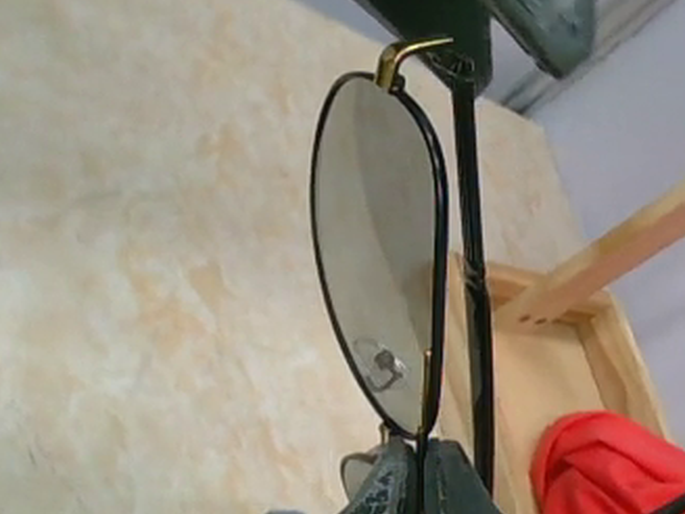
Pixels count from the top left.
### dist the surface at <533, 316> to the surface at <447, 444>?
22.1 inches

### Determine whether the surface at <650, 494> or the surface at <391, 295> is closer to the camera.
the surface at <391, 295>

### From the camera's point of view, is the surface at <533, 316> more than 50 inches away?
no

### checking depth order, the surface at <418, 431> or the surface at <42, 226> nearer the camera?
the surface at <418, 431>

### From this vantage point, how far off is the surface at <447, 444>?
5.5 inches

